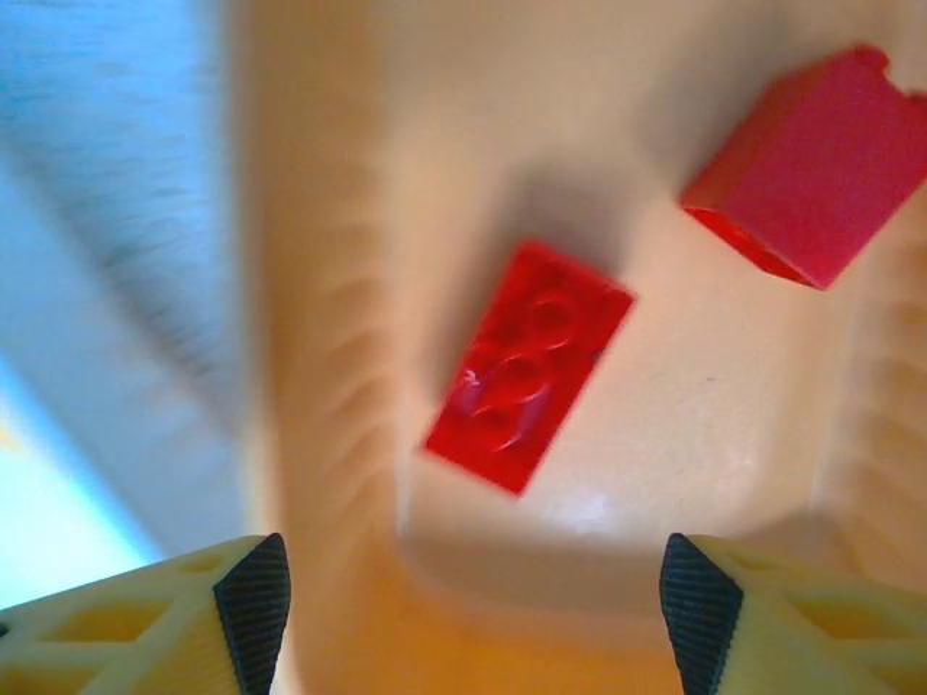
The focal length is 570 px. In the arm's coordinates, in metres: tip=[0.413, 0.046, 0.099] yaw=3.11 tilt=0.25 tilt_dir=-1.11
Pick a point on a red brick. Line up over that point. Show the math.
Red brick: at (529, 365)
Spot straight below the gripper: (500, 428)
Error right in the image ≈ 0.007 m
Error up in the image ≈ 0.018 m
Image right, in the arm's axes = (cos(yaw), sin(yaw)) = (cos(3.11), sin(3.11)) = (-1.000, 0.032)
Image up, in the arm's axes = (-sin(yaw), cos(yaw)) = (-0.032, -1.000)
Move = error right × image right + error up × image up = 0.007 × (-1.000, 0.032) + 0.018 × (-0.032, -1.000) = (-0.008, -0.018) m
New position = tip + move = (0.413, 0.046) + (-0.008, -0.018) = (0.405, 0.028) m
Distance to move = √((-0.008)² + (-0.018)²) = 0.01970 m
Lined up to begin with (within 0.02 m)? 0.01970 < 0.02, so yes
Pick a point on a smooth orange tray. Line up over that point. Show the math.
Smooth orange tray: at (332, 288)
Spot straight below the gripper: (500, 428)
Error right in the image ≈ -0.041 m
Error up in the image ≈ 0.039 m
Image right, in the arm's axes = (cos(yaw), sin(yaw)) = (cos(3.11), sin(3.11)) = (-1.000, 0.032)
Image up, in the arm's axes = (-sin(yaw), cos(yaw)) = (-0.032, -1.000)
Move = error right × image right + error up × image up = -0.041 × (-1.000, 0.032) + 0.039 × (-0.032, -1.000) = (0.040, -0.040) m
New position = tip + move = (0.413, 0.046) + (0.040, -0.040) = (0.453, 0.006) m
Distance to move = √(0.040² + (-0.040)²) = 0.057 m
Lined up to begin with (within 0.02 m)? 0.057 ≥ 0.02, so no
